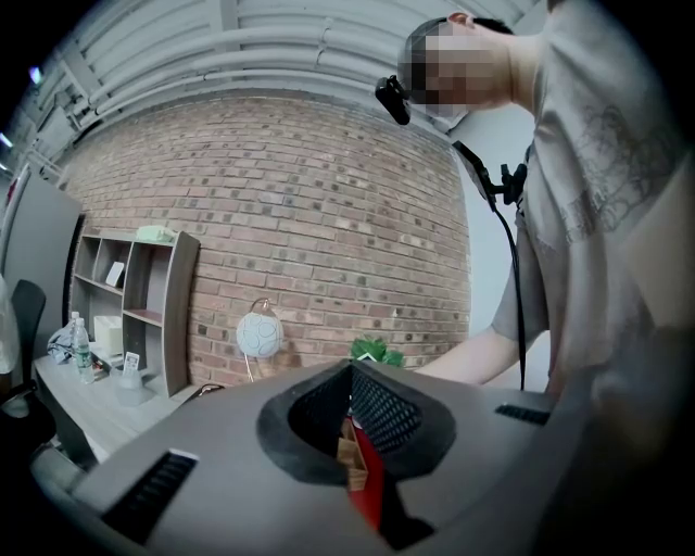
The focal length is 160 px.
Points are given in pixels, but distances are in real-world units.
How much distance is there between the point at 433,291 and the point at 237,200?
1041mm

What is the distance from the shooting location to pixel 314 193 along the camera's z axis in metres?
0.692

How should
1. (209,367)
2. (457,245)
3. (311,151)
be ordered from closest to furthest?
(209,367) < (311,151) < (457,245)

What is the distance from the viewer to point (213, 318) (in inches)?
20.99

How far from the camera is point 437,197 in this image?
0.887m

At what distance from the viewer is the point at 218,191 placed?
1.922 feet

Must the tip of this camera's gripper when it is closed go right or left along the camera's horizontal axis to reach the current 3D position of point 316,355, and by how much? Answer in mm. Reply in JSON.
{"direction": "left", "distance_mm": 138}

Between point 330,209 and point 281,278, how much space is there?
372 millimetres

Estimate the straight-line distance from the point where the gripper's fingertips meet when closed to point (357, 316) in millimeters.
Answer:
580

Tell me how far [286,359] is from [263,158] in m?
0.939

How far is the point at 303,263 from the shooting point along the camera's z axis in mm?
648

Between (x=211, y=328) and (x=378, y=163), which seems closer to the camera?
(x=211, y=328)

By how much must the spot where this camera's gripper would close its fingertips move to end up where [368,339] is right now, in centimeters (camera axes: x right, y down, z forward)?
(7.7, 21.0, 57.0)

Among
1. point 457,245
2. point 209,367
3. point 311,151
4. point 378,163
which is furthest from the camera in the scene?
point 457,245

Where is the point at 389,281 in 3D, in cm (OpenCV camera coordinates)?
(18.4, 1.6, 73.3)

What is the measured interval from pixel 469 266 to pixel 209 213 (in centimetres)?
143.2

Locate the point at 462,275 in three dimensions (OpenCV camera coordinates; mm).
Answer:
(675, -18, 867)

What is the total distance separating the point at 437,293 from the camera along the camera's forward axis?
0.801m

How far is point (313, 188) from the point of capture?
694 mm

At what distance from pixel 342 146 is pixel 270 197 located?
50.2cm

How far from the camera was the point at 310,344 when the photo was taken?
617 mm

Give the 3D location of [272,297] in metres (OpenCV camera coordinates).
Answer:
(-0.299, 0.073, 0.602)

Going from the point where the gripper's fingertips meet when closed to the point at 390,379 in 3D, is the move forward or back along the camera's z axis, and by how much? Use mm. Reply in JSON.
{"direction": "back", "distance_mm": 29}

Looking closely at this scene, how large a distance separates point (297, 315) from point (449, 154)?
157.2 cm

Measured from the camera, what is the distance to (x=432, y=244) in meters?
0.827
